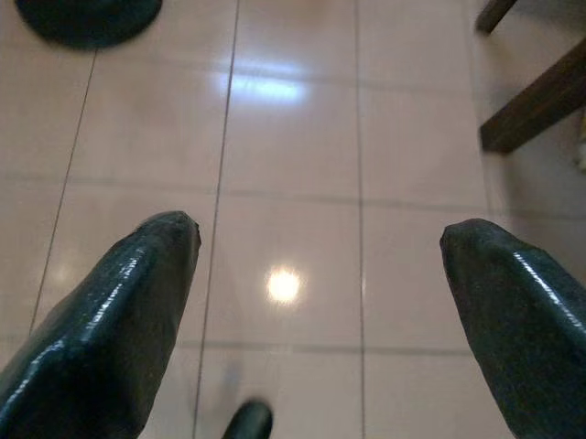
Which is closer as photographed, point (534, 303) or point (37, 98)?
point (534, 303)

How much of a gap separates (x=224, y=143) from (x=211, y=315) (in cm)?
37.1

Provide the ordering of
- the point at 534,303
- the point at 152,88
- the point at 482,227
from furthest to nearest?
the point at 152,88, the point at 482,227, the point at 534,303

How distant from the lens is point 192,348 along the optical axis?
66.6 centimetres

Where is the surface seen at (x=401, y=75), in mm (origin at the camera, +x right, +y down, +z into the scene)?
(264, -342, 904)

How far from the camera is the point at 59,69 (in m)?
0.855

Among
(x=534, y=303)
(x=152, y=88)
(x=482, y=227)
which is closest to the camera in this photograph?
(x=534, y=303)

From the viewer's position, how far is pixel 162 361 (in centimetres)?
7.7

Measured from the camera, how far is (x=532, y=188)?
0.876 m

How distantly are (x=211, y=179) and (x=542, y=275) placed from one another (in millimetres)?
763

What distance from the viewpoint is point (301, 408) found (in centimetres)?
65.8

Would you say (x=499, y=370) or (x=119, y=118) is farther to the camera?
(x=119, y=118)

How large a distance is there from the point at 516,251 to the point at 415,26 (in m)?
1.042

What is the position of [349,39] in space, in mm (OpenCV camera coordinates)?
(139, -435, 917)

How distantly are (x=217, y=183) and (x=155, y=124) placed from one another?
0.205 m

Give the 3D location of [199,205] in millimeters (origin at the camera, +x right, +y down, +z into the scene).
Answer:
(-195, -21, 768)

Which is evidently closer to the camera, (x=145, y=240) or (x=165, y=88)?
(x=145, y=240)

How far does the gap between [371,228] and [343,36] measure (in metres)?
0.492

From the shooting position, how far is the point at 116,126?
82.6 cm

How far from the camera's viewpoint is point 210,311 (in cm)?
69.0

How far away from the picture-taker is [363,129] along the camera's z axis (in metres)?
0.859

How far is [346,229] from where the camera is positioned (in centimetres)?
78.3

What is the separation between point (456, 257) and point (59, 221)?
809 millimetres
